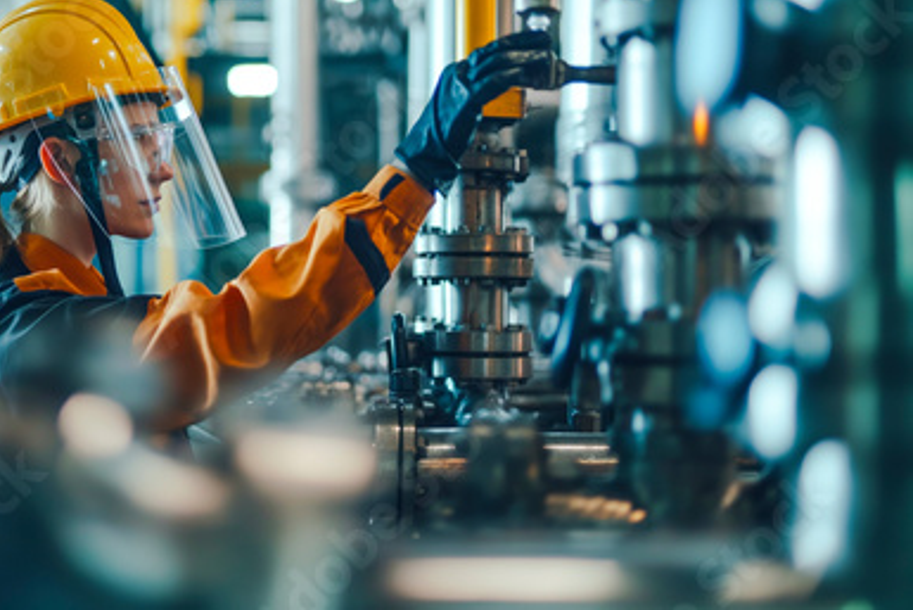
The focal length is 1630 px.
what depth is the high-visibility jacket sleeve @ (x=283, y=297) at
(a) 1.0 m
(b) 3.6 m
(c) 1.9 m
Answer:
c
